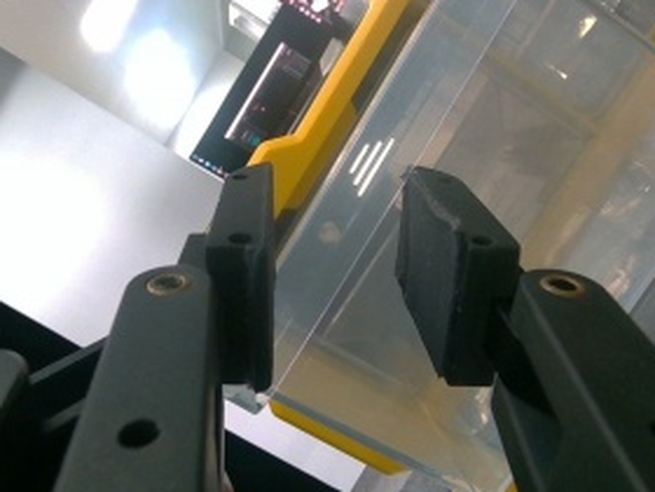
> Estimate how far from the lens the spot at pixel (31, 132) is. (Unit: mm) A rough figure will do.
1517 mm
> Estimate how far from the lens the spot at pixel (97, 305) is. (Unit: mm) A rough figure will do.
1525 mm
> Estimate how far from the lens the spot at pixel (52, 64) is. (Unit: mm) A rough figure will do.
1762 mm
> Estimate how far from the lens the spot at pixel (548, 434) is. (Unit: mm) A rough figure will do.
72 mm
